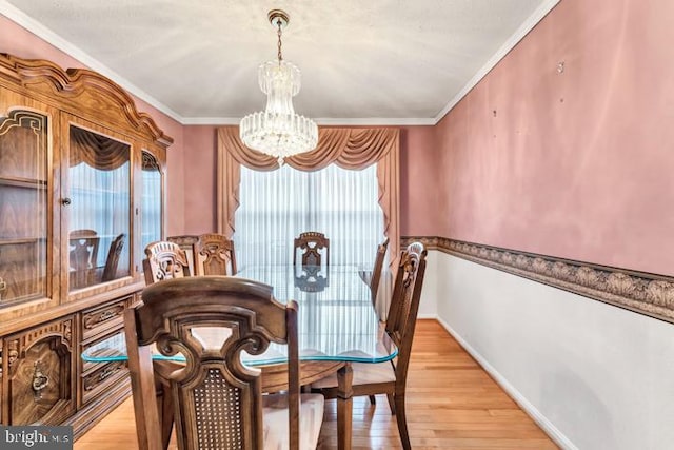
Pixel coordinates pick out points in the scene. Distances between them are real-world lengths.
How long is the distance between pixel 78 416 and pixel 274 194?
2617 millimetres

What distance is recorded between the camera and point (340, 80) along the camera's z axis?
286 cm

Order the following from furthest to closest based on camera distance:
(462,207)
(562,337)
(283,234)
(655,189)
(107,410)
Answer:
(283,234) → (462,207) → (107,410) → (562,337) → (655,189)

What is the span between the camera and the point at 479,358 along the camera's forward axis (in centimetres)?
274

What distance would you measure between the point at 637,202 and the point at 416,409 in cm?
165

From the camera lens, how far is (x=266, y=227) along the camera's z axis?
3924 mm

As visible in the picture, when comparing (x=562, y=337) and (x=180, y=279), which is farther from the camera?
(x=562, y=337)

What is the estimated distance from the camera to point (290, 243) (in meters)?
3.92

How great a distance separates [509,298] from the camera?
2.29 metres

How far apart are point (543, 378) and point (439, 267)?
2.05m

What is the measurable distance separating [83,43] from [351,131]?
98.1 inches

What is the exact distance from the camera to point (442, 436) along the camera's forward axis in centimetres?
185

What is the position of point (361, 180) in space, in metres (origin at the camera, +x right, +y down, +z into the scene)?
(0.30, -0.53, 3.94)

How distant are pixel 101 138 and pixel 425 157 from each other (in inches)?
128

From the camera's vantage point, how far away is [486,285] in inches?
105

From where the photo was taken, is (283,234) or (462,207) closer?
(462,207)

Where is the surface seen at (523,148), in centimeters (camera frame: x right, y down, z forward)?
(121, -50, 212)

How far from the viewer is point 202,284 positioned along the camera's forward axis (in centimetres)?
78

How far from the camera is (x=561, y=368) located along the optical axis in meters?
1.75

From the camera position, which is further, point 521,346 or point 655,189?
point 521,346

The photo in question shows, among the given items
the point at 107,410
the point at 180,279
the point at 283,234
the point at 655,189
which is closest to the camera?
the point at 180,279

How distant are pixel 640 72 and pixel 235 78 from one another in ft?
8.74

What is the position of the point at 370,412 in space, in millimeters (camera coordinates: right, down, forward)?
(212, 1198, 2098)
